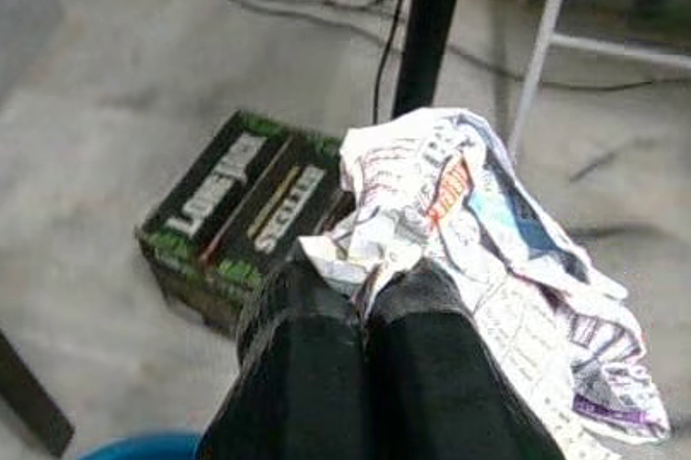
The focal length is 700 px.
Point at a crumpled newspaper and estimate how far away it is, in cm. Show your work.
Pixel: (503, 284)
Edges: (344, 140), (650, 442)
Size in pixels = sqrt((650 - 344)**2 + (442 - 140)**2) = 430 px
Physical size ~ 7.9 cm
Distance from the camera = focal length * physical size / size in pixels = 700 * 7.9 / 430 = 12.9 cm
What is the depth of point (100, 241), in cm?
92.0
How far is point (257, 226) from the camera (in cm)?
75.9
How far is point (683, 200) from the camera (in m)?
0.954
